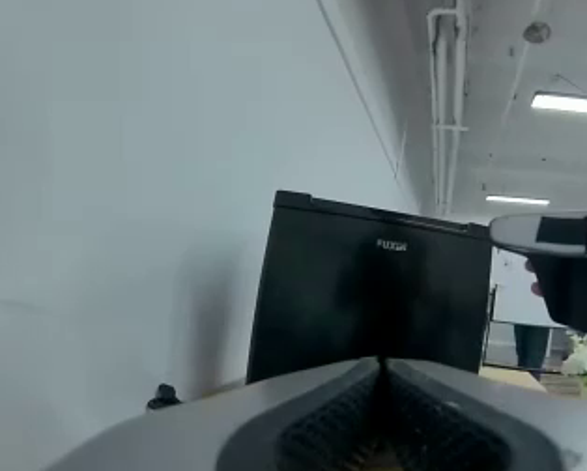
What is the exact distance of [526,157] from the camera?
3855mm

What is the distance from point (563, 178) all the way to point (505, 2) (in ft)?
13.101

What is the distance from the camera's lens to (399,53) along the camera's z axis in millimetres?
2384

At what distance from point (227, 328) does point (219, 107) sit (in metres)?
0.590

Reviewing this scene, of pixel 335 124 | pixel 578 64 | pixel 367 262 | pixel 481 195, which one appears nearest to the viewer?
pixel 367 262

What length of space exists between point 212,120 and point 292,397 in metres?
0.719

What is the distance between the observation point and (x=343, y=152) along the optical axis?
144.5cm

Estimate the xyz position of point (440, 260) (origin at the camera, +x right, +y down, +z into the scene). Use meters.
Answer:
(0.249, 0.047, 0.439)

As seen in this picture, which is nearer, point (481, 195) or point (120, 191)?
point (120, 191)

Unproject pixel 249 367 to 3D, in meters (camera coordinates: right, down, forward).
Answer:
(-0.081, 0.221, 0.474)

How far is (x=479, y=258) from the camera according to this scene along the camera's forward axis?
43.3 cm

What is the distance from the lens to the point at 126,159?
20.49 inches

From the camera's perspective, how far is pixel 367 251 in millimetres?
456

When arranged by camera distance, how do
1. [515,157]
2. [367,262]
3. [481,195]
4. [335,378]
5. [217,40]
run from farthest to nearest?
[481,195]
[515,157]
[217,40]
[367,262]
[335,378]

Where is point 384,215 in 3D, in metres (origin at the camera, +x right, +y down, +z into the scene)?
(0.151, -0.033, 0.458)

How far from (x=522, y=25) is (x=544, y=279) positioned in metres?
3.353

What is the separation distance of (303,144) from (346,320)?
81.5 cm

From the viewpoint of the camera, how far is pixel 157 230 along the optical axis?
606 millimetres

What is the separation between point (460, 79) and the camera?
1.841 meters

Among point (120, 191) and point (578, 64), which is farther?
point (578, 64)

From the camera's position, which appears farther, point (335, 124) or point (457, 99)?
point (457, 99)

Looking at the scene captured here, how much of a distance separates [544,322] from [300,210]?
2907 mm

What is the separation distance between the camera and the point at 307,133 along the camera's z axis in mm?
1109
